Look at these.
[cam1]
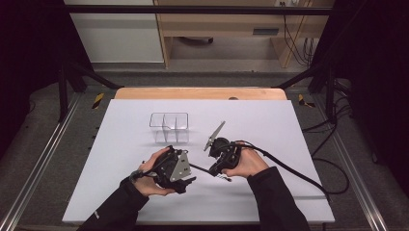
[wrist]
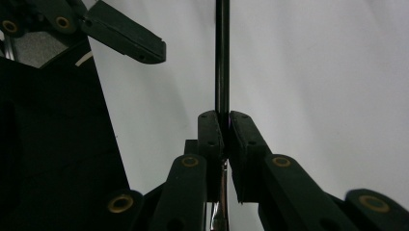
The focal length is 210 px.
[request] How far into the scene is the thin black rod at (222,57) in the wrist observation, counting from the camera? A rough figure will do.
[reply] Estimated at 9 centimetres.
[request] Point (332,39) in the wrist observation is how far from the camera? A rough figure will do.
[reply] Its depth is about 18 centimetres.
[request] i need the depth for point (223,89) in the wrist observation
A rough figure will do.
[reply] Estimated at 9 centimetres.
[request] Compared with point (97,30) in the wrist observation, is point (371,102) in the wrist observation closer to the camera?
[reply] no
